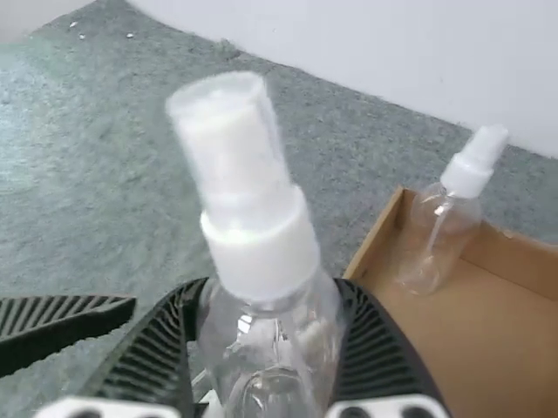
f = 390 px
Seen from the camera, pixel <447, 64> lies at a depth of 52.2 cm.
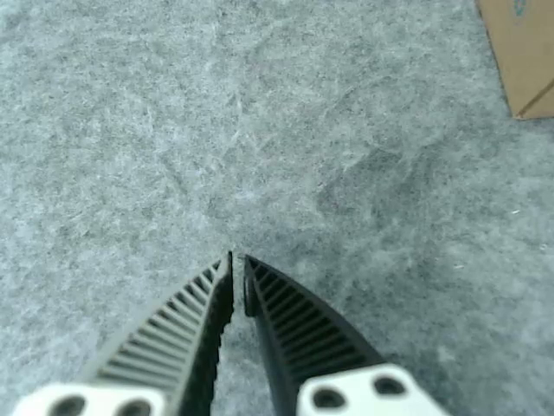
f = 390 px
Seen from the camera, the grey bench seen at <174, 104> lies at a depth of 17.5 cm.
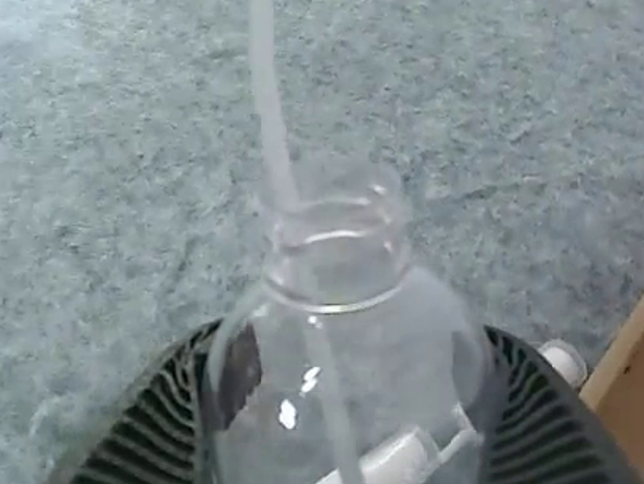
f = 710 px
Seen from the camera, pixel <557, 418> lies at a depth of 10.2 cm.
